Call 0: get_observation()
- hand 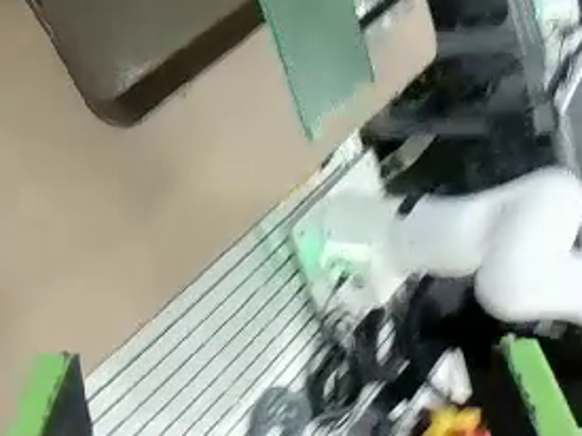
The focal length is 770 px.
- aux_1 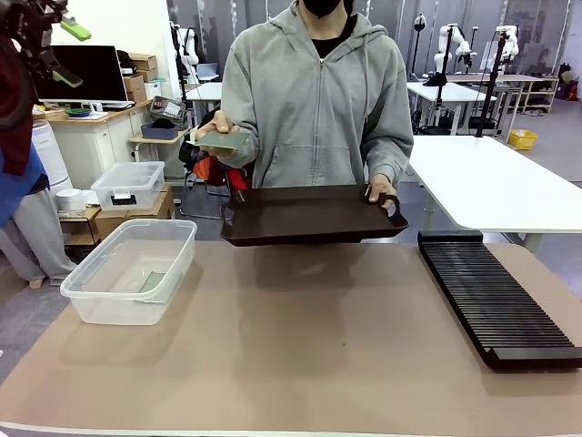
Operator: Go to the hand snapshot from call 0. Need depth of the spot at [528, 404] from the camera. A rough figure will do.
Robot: About 0.13 metres.
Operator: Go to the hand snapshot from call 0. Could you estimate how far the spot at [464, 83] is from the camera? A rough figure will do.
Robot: About 2.49 metres.
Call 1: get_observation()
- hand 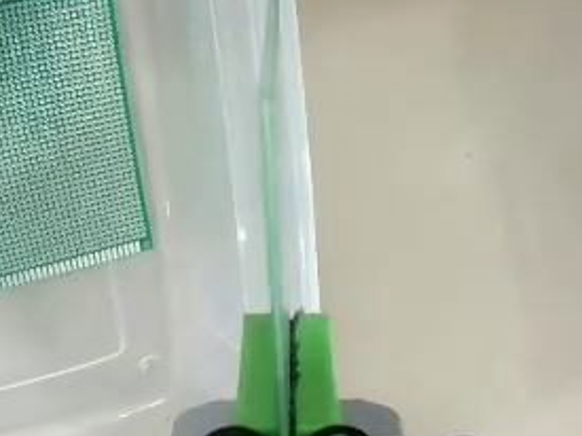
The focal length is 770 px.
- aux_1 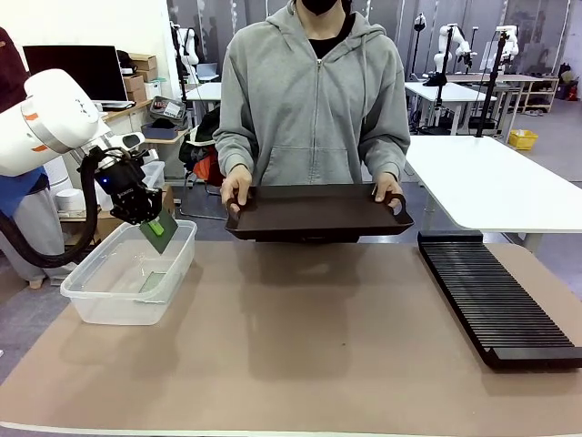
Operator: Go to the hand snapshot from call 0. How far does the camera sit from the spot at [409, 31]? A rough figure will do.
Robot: About 1.17 metres.
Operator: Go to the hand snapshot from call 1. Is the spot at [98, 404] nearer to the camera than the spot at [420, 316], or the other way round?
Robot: The spot at [98, 404].
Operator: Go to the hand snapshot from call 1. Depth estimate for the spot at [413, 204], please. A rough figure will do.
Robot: About 0.38 metres.
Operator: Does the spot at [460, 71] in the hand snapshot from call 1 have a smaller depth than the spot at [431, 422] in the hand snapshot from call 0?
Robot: Yep.
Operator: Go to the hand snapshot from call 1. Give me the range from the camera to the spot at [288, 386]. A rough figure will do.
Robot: About 0.13 metres.
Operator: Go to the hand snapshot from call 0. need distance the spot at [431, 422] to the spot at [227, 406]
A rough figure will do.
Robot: About 0.52 metres.
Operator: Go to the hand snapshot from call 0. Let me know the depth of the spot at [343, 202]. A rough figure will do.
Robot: About 1.24 metres.
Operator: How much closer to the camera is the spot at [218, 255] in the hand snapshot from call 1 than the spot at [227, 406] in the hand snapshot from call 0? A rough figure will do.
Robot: 0.76 metres.
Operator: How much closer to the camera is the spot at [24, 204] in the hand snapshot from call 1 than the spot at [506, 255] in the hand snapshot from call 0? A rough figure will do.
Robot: 0.71 metres.
